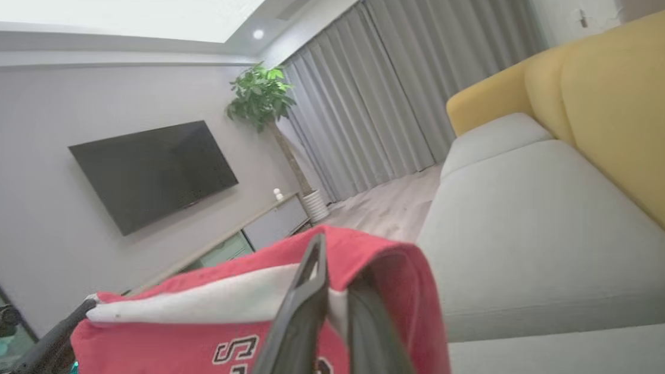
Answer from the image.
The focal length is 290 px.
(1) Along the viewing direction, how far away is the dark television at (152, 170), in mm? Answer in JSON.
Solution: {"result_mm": 2445}
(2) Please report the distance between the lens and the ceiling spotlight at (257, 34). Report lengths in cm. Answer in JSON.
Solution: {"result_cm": 384.8}
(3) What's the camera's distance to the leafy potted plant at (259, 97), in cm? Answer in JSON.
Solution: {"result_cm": 348.3}
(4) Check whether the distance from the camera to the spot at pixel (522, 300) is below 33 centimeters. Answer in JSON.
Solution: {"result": false}
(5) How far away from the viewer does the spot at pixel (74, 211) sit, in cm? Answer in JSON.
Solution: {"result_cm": 196.2}
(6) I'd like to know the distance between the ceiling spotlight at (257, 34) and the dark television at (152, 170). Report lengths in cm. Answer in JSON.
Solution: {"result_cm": 232.0}
